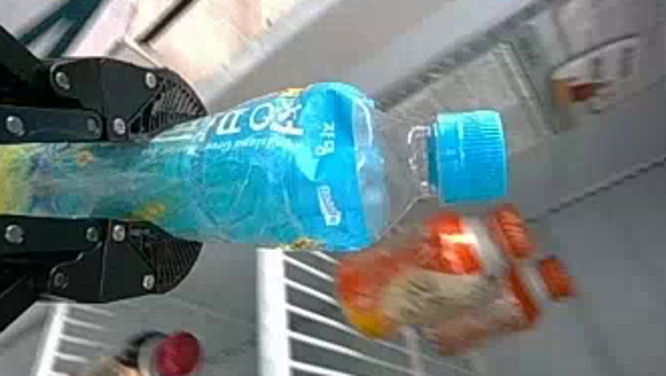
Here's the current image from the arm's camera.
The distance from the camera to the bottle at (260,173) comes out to 13.5 centimeters.
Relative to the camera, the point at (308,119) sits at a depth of 13.6 centimeters.
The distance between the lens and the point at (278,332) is 24.4 centimeters.
